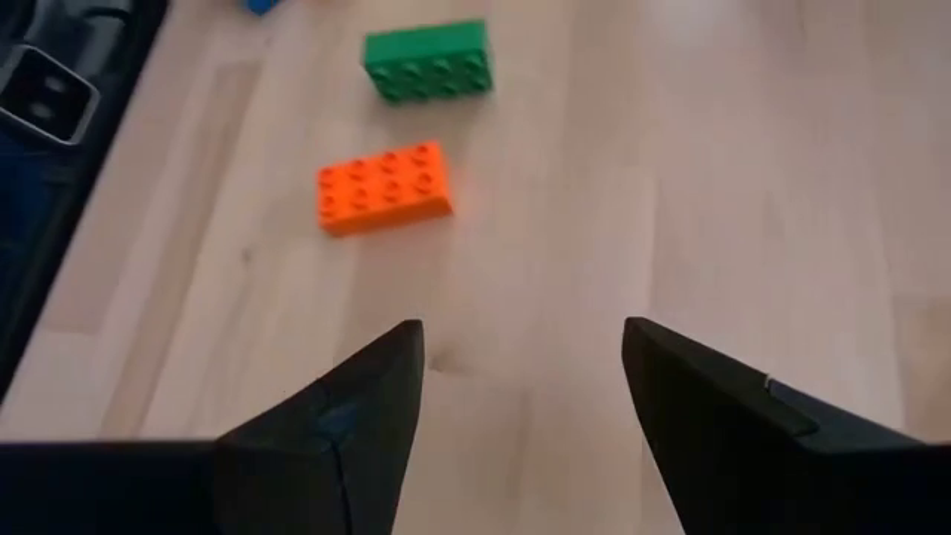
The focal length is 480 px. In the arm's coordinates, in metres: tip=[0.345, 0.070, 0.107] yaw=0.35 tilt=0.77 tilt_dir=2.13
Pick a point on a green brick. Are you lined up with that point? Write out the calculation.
Green brick: at (427, 64)
Spot straight below the gripper: (548, 404)
Gap right in the image ≈ -0.050 m
Gap up in the image ≈ 0.162 m
Image right, in the arm's axes = (cos(yaw), sin(yaw)) = (cos(0.35), sin(0.35)) = (0.939, 0.343)
Image up, in the arm's axes = (-sin(yaw), cos(yaw)) = (-0.343, 0.939)
Move = gap right × image right + gap up × image up = -0.050 × (0.939, 0.343) + 0.162 × (-0.343, 0.939) = (-0.103, 0.135) m
Goal = tip + move = (0.345, 0.070) + (-0.103, 0.135) = (0.242, 0.205) m
Distance to move = √((-0.103)² + 0.135²) = 0.170 m
Lined up (within 0.02 m)? 0.170 ≥ 0.02, so no
